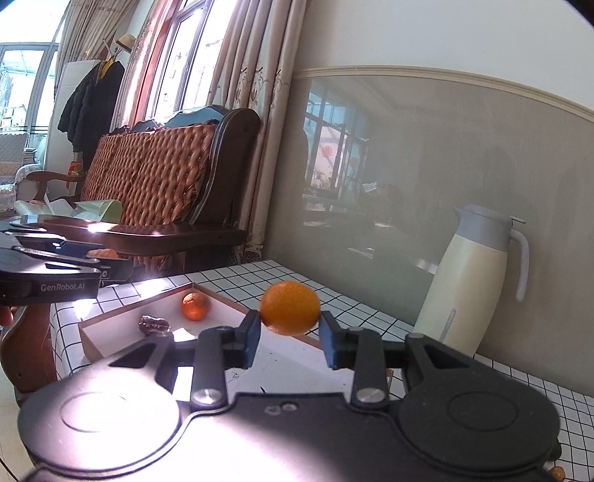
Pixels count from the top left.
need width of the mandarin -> The physical width of the mandarin comes out to 4.7 cm.
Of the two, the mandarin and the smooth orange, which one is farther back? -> Between the mandarin and the smooth orange, the one lying at greater depth is the mandarin.
